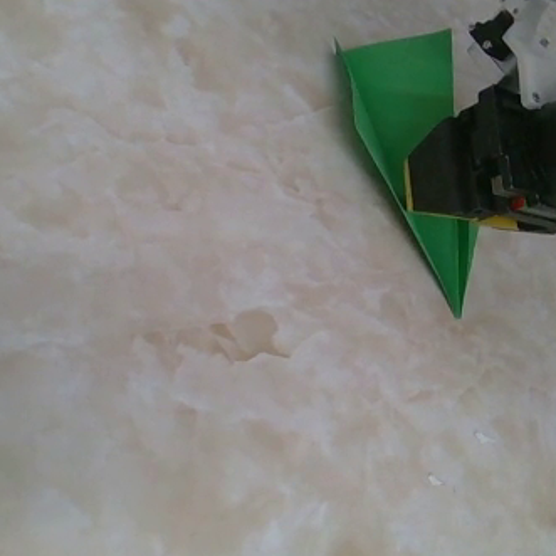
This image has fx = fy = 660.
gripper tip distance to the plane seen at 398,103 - 15 inches.
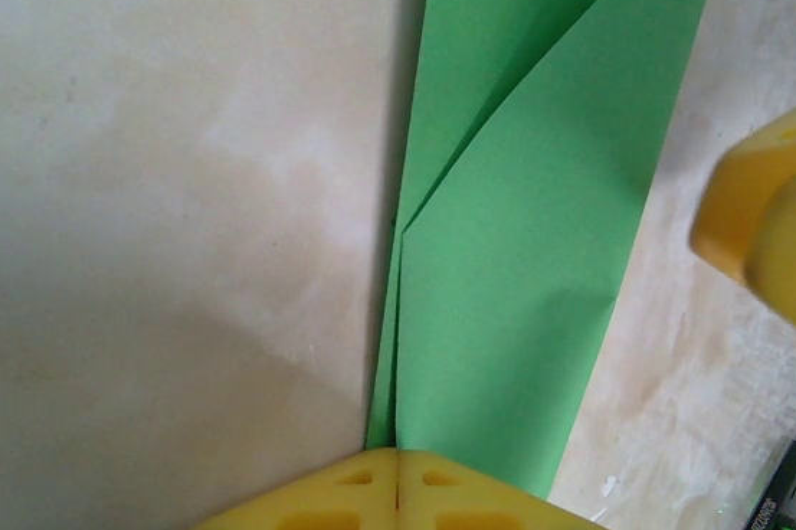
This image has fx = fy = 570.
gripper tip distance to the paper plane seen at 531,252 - 2 inches.
